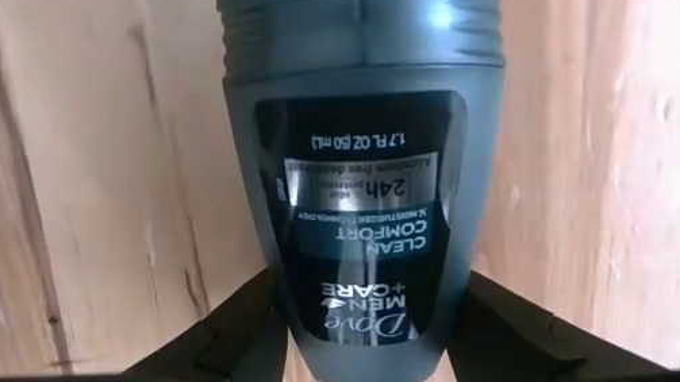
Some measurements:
Q1. When you look at this photo, can you tell me which of the two, point (349, 266) or point (644, 232), is positioned farther away from the camera that took it?
[1] point (349, 266)
[2] point (644, 232)
A1. [2] point (644, 232)

Q2. Guess how far the dark grey Dove deodorant at (360, 164) is from the lens.
[1] 2.6 inches
[2] 4.8 inches
A2. [1] 2.6 inches

Q3. How far does point (515, 300) lie from the point of view of this shot?
[1] 6.4 inches
[2] 12.8 inches
[3] 3.2 inches
A3. [3] 3.2 inches

Q4. Which object has the greater depth, point (367, 195) or point (50, 320)?
[1] point (367, 195)
[2] point (50, 320)
A4. [2] point (50, 320)

Q5. Has point (525, 328) got more than 5 inches of space between it and the camera?
[1] No
[2] Yes
A5. [1] No

Q6. From this vantage point, how far off is point (376, 162)?
[1] 0.9 inches
[2] 1.6 inches
[3] 2.6 inches
A6. [3] 2.6 inches

